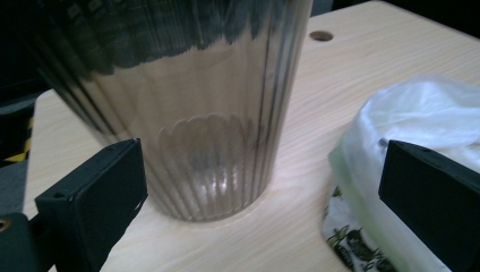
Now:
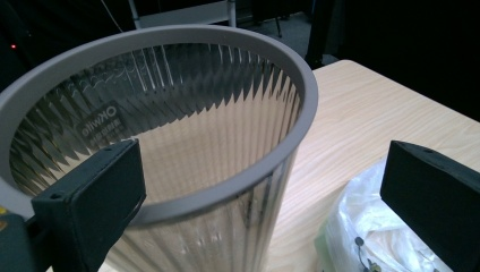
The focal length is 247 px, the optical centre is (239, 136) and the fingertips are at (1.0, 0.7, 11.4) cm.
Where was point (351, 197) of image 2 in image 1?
[374, 115]
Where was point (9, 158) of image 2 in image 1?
out of view
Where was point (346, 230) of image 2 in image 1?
[369, 132]
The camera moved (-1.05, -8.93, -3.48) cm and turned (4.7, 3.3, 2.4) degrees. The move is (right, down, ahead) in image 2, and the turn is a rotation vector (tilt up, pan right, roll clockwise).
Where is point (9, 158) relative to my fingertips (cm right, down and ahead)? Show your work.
Match in image 1: out of view, so can't triangulate
Depth by eye ≈ 15.8 cm
Right of the camera ≈ -14.9 cm
Down from the camera ≈ 1.4 cm
Offset = (right, down, depth) - fingertips = (-14.9, 1.4, 15.8) - (1.0, 0.7, 11.4) = (-15.9, 0.7, 4.4) cm
Would closing now pinch that exact spot? no
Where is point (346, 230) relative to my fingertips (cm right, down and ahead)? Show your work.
Match in image 1: (369, 132)
Lens distortion: small
Corrected for the turn = (369, 132) rotated by (-4.7, -3.3, -2.4) degrees = (352, 147)
Shift in y = 147 - 230 = -83 px
Pixels from centre = 147 - 136 = 11 px
Depth = (focal length * move down - pixels from centre * move ahead) / shift = (247 * (-8.93) - 11 * (-3.48)) / (-83) = (-2205.71 - (-38.28)) / (-83) = -2167.43 / (-83) = 26.1 cm
Right of the camera ≈ 11.4 cm
Down from the camera ≈ 10.1 cm
Offset = (right, down, depth) - fingertips = (11.4, 10.1, 26.1) - (1.0, 0.7, 11.4) = (10.4, 9.4, 14.7) cm
Would closing now pinch that exact spot? no
